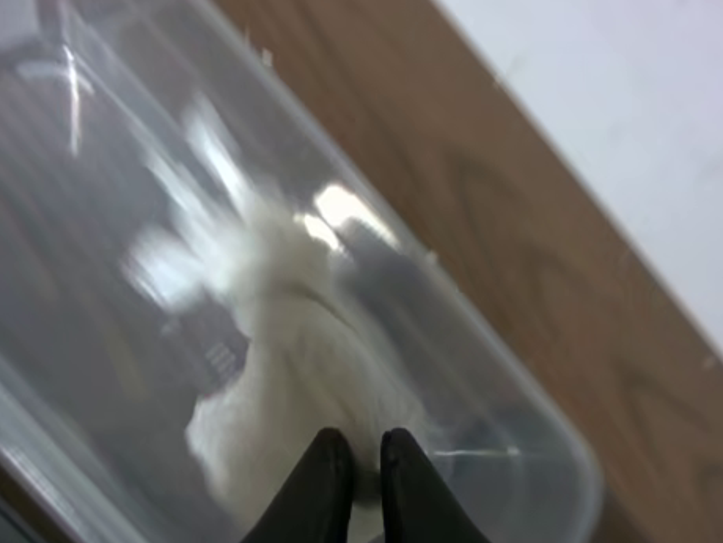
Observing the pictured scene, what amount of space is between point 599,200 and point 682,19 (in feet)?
0.461

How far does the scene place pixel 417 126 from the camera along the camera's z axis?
35.3 centimetres

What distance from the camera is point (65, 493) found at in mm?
200

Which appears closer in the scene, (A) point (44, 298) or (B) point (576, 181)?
(A) point (44, 298)

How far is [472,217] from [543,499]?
198 mm

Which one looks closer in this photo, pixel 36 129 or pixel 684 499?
pixel 36 129

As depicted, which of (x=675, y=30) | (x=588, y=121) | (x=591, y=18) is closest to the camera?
(x=675, y=30)

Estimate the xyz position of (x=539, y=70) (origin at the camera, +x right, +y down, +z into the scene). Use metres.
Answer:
(0.132, -0.149, 0.377)

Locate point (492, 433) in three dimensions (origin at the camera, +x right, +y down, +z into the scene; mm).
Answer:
(57, 70, 220)

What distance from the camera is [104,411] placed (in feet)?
0.704

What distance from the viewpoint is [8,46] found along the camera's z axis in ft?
0.766

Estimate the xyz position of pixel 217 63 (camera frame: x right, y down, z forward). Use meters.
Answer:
(-0.078, -0.112, 0.276)

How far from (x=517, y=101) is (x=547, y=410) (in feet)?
0.946

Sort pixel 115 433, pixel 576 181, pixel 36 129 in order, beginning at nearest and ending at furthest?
pixel 115 433 < pixel 36 129 < pixel 576 181

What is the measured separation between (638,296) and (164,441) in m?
0.356

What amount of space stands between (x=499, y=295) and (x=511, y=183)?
0.298ft

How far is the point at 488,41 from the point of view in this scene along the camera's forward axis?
39.1cm

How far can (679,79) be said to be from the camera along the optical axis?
1.061 feet

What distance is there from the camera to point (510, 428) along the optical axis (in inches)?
8.25

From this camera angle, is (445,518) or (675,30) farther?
(675,30)

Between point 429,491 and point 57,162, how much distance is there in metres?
0.243

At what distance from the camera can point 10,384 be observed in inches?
7.97

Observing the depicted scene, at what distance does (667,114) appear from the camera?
0.340m
